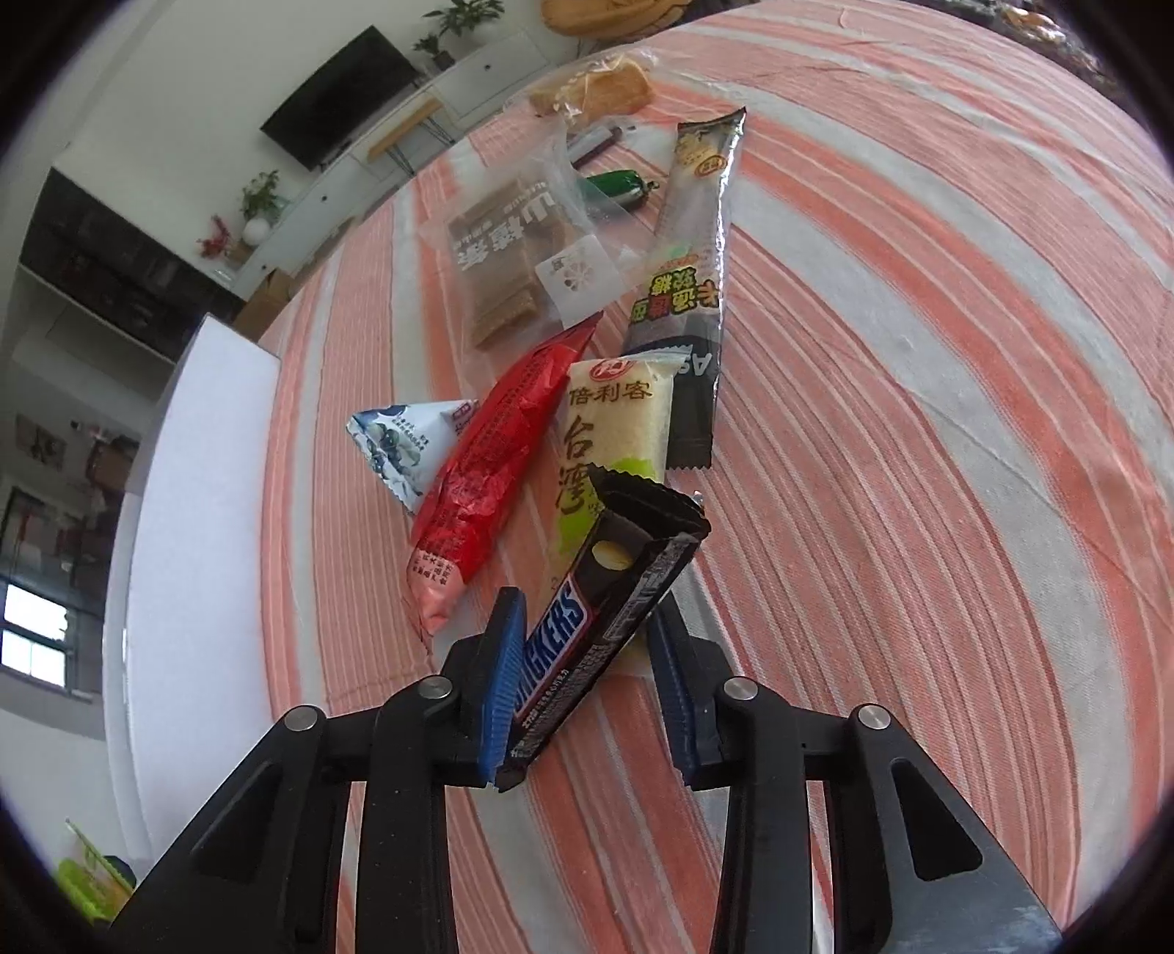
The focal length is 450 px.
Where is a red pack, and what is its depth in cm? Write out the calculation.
Location: (462, 514)
Edge pixels: (456, 446), (521, 477)
Span in pixels = √((521 - 456)² + (477 - 446)²) = 72 px
Actual span ≈ 2.5 cm
Distance from the camera = focal length · actual span / span in pixels = 450 · 2.5 / 72 = 15.6 cm
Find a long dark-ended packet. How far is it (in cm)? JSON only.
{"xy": [646, 534], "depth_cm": 9.4}
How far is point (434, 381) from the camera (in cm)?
22.0
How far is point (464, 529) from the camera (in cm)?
14.6
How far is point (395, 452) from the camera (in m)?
0.160
